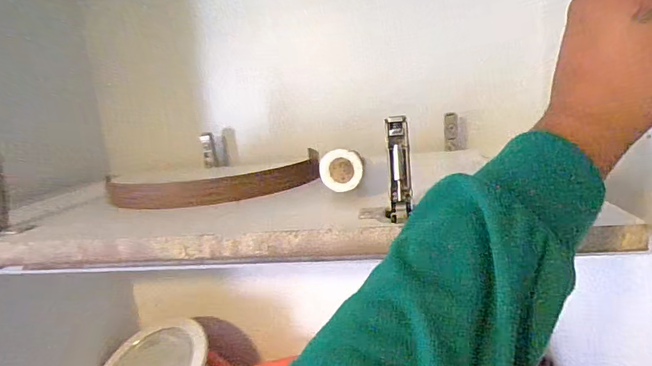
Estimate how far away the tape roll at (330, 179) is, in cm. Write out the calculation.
Edges: (319, 170), (363, 170)
True size ≈ 3.5 cm
Apparent size = 363 - 319 = 44 px
Focal length ≈ 440 px
Depth = focal length × true size / apparent size = 440 × 3.5 / 44 = 35.0 cm
